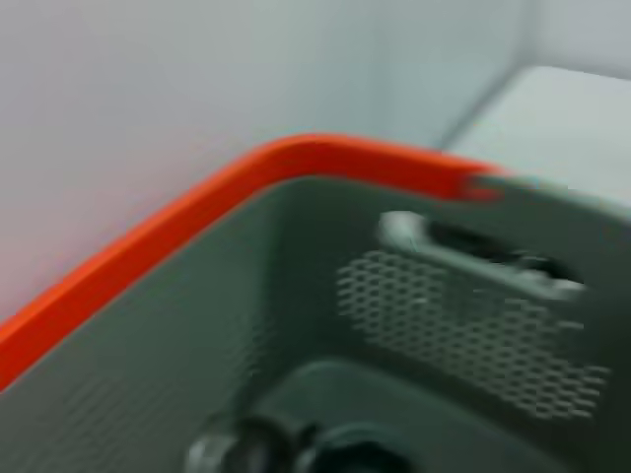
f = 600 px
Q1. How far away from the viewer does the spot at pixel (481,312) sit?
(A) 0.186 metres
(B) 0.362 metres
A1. B

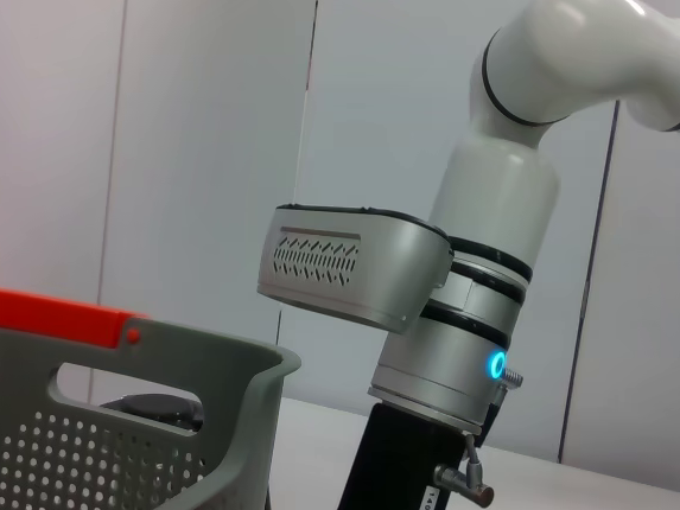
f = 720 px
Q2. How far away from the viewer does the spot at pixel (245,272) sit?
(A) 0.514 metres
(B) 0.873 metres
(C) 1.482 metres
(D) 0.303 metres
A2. B

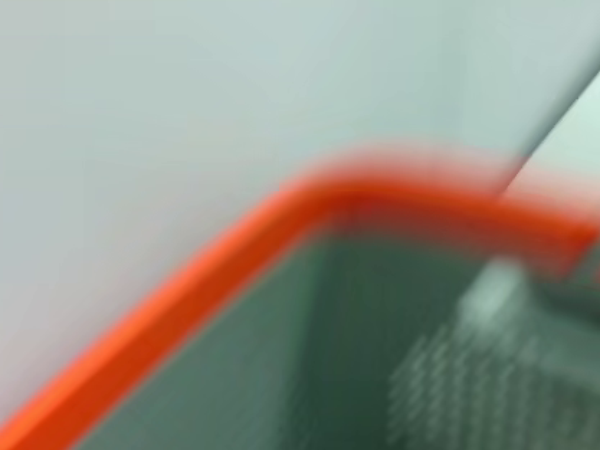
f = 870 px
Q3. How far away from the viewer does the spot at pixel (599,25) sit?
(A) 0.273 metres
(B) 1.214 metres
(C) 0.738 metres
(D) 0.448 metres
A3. C

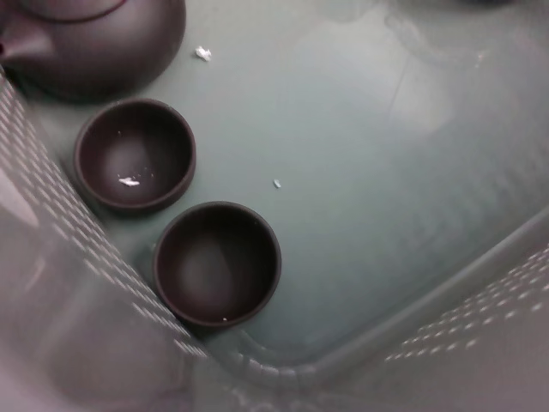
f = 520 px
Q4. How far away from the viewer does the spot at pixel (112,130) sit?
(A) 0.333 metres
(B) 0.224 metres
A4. B

